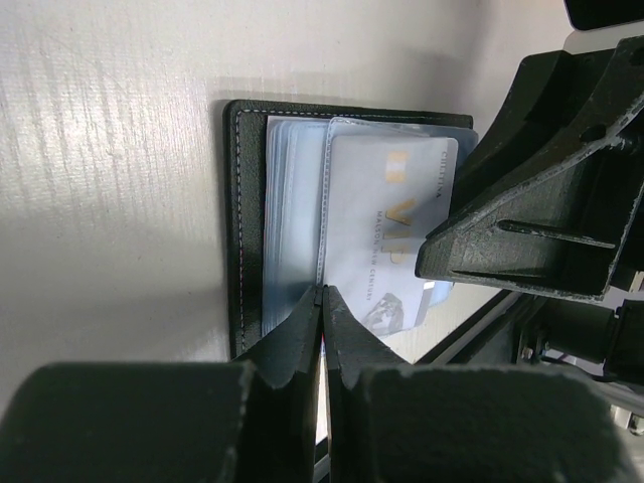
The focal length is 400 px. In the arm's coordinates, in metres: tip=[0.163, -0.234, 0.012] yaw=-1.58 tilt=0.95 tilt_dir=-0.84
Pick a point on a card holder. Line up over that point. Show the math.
Card holder: at (245, 116)
Where the gripper would land: (300, 285)
Gap right in the image ≈ -0.029 m
Gap up in the image ≈ 0.063 m
Image right, in the arm's axes = (cos(yaw), sin(yaw)) = (cos(-1.58), sin(-1.58)) = (-0.009, -1.000)
Image up, in the arm's axes = (-sin(yaw), cos(yaw)) = (1.000, -0.009)
Move = gap right * image right + gap up * image up = -0.029 * (-0.009, -1.000) + 0.063 * (1.000, -0.009) = (0.063, 0.028) m
New position = tip + move = (0.163, -0.234) + (0.063, 0.028) = (0.226, -0.206) m
Length of the move = sqrt(0.063^2 + 0.028^2) = 0.069 m
Lined up before moving (within 0.02 m)? 0.069 >= 0.02, so no
